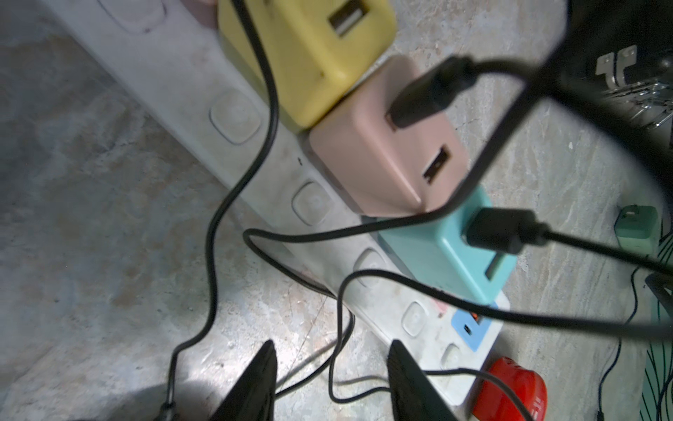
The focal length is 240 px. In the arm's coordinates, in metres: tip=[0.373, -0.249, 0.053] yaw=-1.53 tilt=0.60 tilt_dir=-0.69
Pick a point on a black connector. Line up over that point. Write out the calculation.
Black connector: pixel (456, 67)
Spot straight below the gripper: (301, 306)
Gap right in the image ≈ 0.002 m
Gap up in the image ≈ 0.079 m
Image right, in the arm's axes = (cos(yaw), sin(yaw)) = (cos(-1.53), sin(-1.53)) = (0.041, -0.999)
Image up, in the arm's axes = (-sin(yaw), cos(yaw)) = (0.999, 0.041)
Move = gap right × image right + gap up × image up = 0.002 × (0.041, -0.999) + 0.079 × (0.999, 0.041) = (0.079, 0.001) m
Target = tip + move = (0.373, -0.249) + (0.079, 0.001) = (0.452, -0.248) m
Length of the move = √(0.079² + 0.001²) = 0.079 m
Already lined up (within 0.02 m)? 0.079 ≥ 0.02, so no
